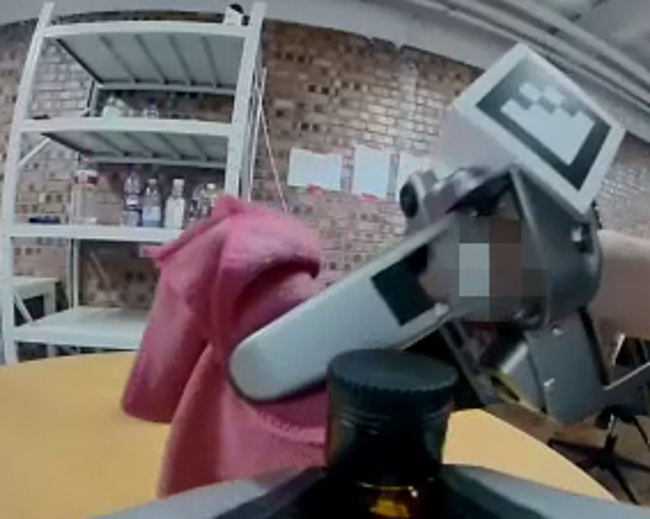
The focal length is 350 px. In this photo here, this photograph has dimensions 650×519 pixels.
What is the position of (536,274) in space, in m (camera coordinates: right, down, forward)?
(0.077, 0.004, 0.113)

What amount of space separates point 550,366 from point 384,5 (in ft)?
8.521

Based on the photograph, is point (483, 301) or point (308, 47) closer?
point (483, 301)

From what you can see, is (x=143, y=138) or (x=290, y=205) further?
(x=290, y=205)

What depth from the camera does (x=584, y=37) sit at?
1693 mm

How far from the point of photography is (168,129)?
1.299 meters

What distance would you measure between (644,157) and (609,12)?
146.9cm

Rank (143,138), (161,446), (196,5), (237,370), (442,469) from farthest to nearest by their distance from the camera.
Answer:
(196,5)
(143,138)
(161,446)
(237,370)
(442,469)

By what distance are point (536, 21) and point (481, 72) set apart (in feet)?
1.992

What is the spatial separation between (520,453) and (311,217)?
1754 mm

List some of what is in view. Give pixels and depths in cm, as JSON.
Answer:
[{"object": "pink cloth", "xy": [217, 338], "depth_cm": 13.1}]

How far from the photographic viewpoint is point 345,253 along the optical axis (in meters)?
2.049

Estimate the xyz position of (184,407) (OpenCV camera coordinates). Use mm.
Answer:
(-60, 60, 133)

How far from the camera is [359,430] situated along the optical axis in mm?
71

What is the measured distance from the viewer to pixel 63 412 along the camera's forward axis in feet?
1.357

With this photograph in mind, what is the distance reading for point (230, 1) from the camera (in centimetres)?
192.0

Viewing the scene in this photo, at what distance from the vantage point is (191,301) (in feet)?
0.424

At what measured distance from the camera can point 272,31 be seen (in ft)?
6.417
